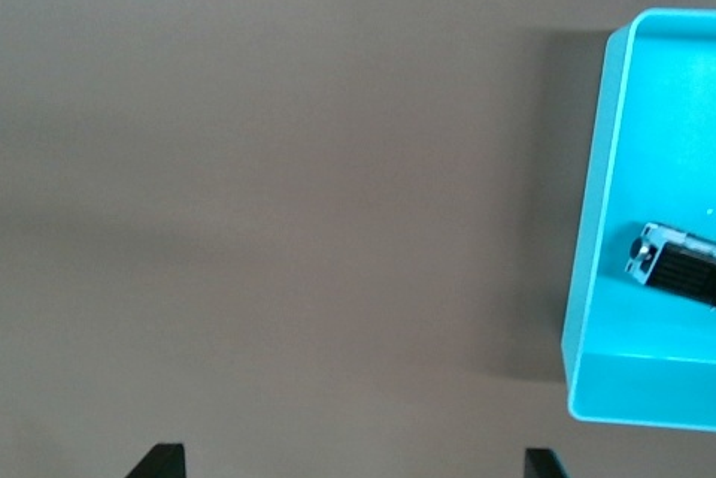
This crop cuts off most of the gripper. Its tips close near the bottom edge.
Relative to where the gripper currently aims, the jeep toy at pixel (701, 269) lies 10 inches right and 0 inches up.
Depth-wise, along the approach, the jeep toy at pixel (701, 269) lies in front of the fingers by 11 inches.
